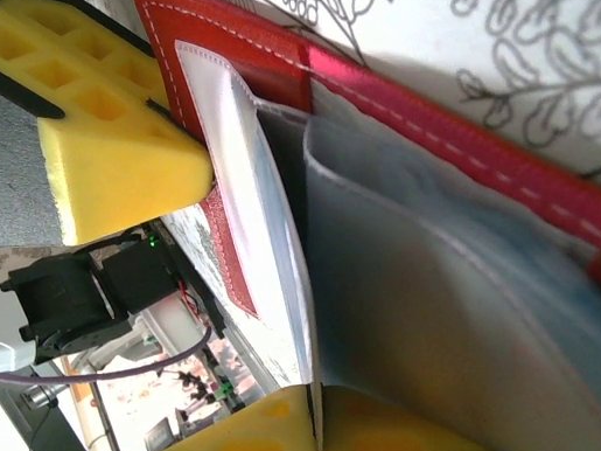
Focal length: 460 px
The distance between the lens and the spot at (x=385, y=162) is 5.6 cm.
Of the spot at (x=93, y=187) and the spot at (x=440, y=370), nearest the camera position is the spot at (x=440, y=370).
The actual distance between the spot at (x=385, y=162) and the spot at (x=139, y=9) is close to 7.3 cm.
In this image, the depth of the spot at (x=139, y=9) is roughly 9.9 cm.
